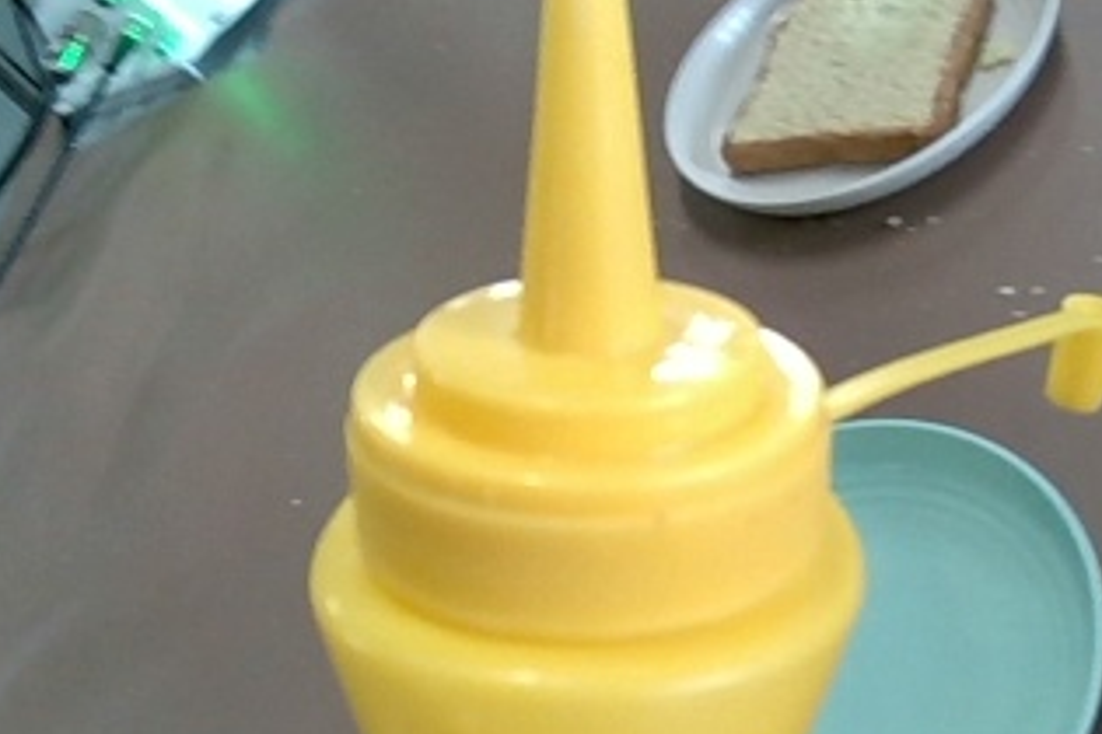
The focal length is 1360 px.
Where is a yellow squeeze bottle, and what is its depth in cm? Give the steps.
Pixel: (589, 567)
Edge pixels: (316, 560), (812, 720)
Size in the image = sqrt((812 - 316)^2 + (720 - 560)^2) = 521 px
Actual size: about 4.0 cm
Depth = focal length * actual size / size in the image = 1360 * 4.0 / 521 = 10.4 cm
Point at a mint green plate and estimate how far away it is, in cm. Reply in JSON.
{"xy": [960, 714], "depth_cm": 45.0}
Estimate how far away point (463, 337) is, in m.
0.102
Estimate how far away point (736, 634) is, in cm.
9.9
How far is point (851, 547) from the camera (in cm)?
10.9
